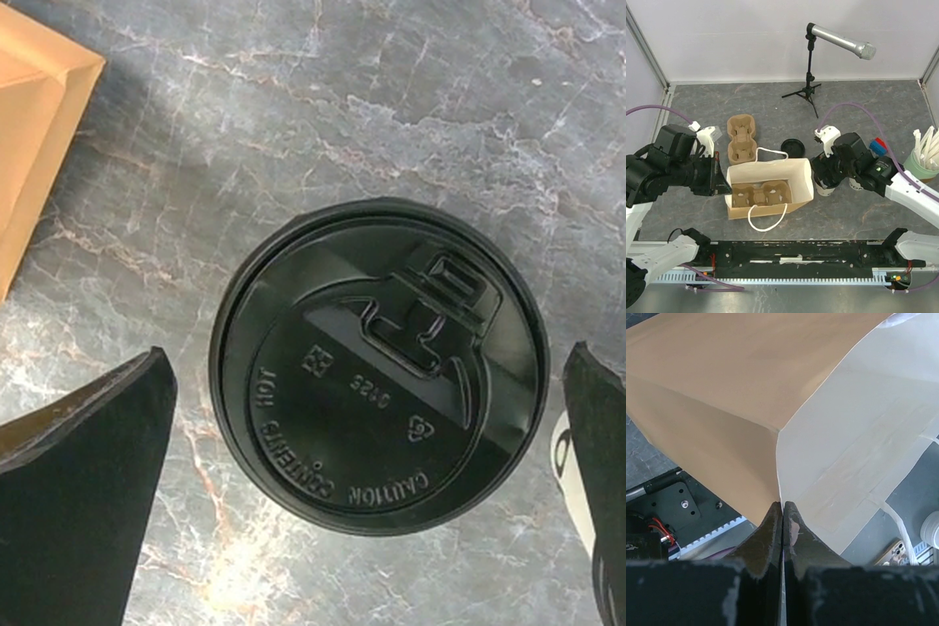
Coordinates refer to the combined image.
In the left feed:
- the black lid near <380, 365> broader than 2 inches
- yes
